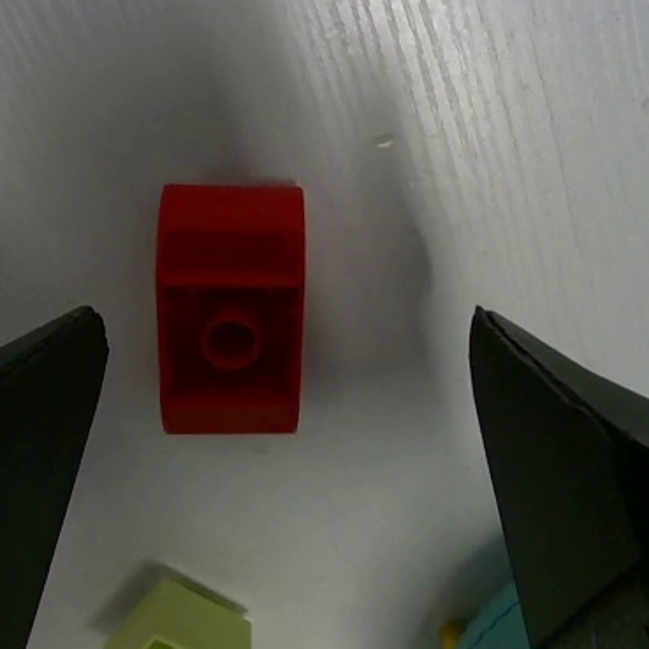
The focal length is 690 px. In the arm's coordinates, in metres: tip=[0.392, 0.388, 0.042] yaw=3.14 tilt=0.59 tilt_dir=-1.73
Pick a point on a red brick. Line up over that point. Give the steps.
Red brick: pixel (231, 308)
Going straight down, the gripper lands at: (285, 320)
Error right in the image: about -0.011 m
Error up in the image: about 0.003 m
Image right, in the arm's axes = (cos(yaw), sin(yaw)) = (cos(3.14), sin(3.14)) = (-1.000, 0.002)
Image up, in the arm's axes = (-sin(yaw), cos(yaw)) = (-0.002, -1.000)
Move = error right * image right + error up * image up = -0.011 * (-1.000, 0.002) + 0.003 * (-0.002, -1.000) = (0.011, -0.003) m
New position = tip + move = (0.392, 0.388) + (0.011, -0.003) = (0.403, 0.385) m
Distance to move = sqrt(0.011^2 + (-0.003)^2) = 0.011 m
Lined up to begin with (within 0.02 m)? 0.011 < 0.02, so yes
